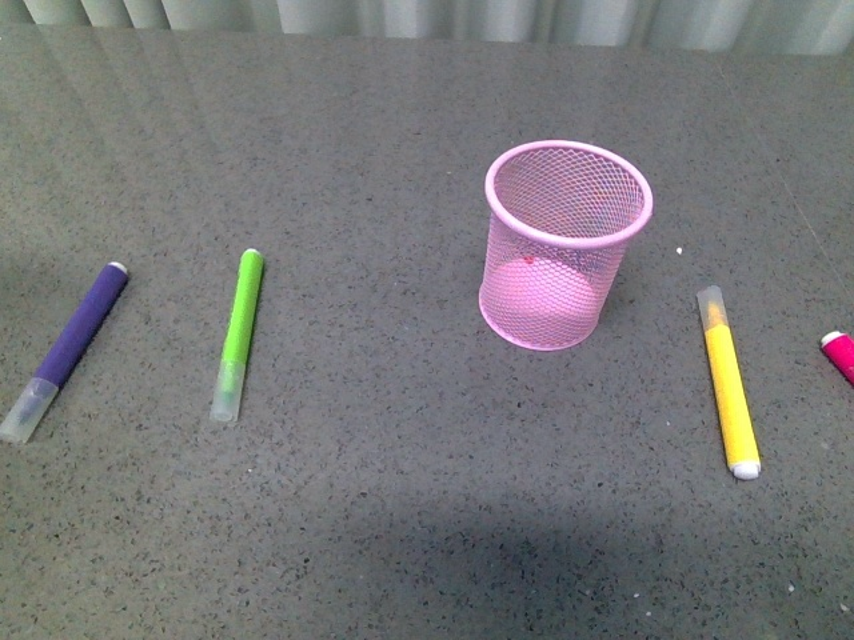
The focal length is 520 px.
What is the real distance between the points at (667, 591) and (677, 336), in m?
0.16
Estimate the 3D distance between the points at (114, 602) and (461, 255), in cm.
28.8
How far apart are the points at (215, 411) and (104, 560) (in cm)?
8.8
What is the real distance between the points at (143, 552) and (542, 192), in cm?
30.7
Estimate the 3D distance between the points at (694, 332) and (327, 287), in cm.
25.2
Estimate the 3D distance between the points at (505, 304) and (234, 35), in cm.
51.9
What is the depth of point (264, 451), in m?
0.29
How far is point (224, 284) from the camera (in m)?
0.37
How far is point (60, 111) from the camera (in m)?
0.51
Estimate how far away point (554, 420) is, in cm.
30.6
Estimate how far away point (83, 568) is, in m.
0.26
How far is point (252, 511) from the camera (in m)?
0.27
